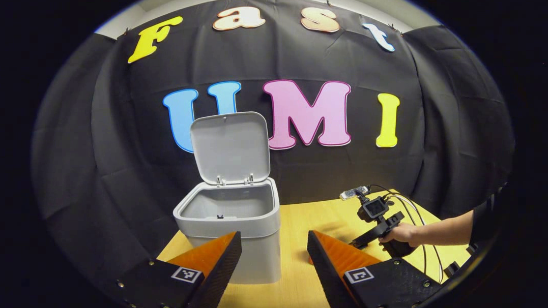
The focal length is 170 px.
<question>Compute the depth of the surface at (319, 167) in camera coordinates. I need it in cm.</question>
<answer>70.2</answer>
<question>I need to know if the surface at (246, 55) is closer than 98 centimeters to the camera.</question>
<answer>yes</answer>
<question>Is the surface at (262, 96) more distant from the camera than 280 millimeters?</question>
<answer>yes</answer>
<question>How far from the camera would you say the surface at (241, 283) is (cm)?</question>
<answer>30.7</answer>
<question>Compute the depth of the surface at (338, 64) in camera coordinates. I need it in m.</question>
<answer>0.564</answer>
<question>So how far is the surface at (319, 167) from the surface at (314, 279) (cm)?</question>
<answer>51.7</answer>
